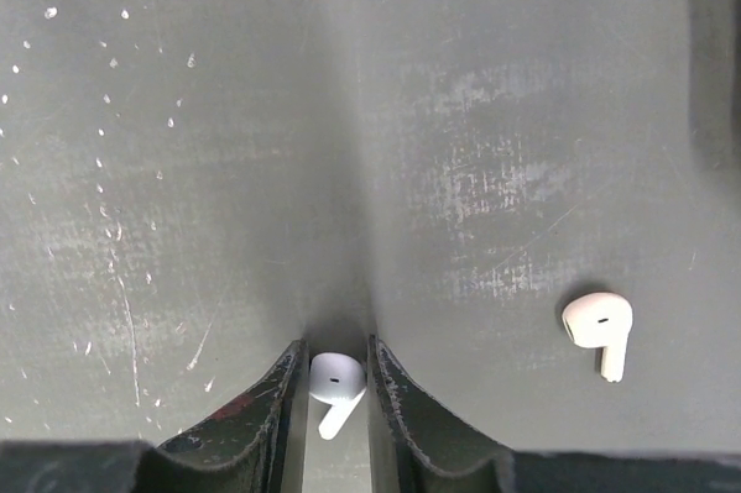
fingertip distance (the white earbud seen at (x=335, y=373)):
0.3 in
